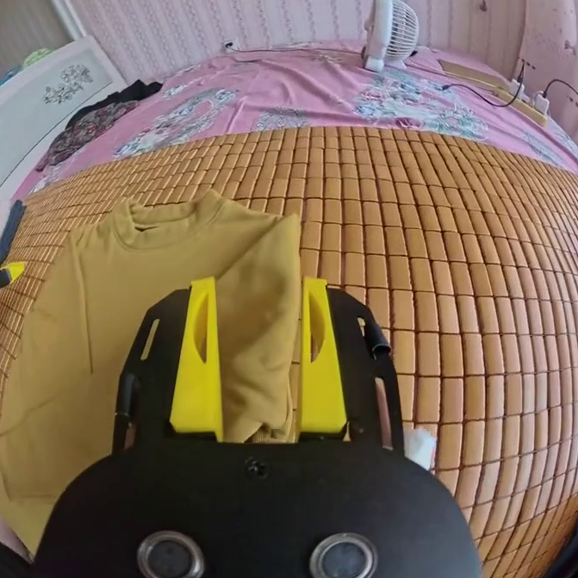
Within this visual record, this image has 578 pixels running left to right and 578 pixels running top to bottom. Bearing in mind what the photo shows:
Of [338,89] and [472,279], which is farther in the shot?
[338,89]

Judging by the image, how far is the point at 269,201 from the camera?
13.11 inches

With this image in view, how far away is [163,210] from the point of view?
35.4cm

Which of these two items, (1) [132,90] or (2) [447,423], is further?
(1) [132,90]

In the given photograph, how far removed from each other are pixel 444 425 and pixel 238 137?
0.572 metres

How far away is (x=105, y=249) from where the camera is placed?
1.100 feet

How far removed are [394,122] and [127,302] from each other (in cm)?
58.8

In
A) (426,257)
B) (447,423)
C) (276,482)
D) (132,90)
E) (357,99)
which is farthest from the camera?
(132,90)

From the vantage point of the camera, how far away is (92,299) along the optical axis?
11.49 inches

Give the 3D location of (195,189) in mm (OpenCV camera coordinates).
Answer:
(-158, -173, 371)

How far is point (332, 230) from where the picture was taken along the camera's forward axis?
0.297m

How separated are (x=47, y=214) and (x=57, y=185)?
0.635ft

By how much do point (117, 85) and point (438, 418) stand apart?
83.26 inches

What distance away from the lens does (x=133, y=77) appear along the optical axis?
1.022 metres

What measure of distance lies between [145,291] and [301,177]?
0.287m

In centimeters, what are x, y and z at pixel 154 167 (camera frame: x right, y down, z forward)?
(-29.4, -27.1, 43.6)

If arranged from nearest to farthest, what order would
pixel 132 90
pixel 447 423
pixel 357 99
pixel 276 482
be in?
pixel 276 482
pixel 447 423
pixel 357 99
pixel 132 90

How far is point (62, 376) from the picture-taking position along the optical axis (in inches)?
9.26

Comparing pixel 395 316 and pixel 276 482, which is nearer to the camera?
pixel 276 482

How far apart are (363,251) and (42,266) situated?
2.099ft

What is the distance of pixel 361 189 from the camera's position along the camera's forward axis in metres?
0.325

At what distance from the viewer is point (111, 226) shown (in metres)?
0.356

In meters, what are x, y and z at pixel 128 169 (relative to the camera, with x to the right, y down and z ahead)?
(-0.388, -0.295, 0.459)
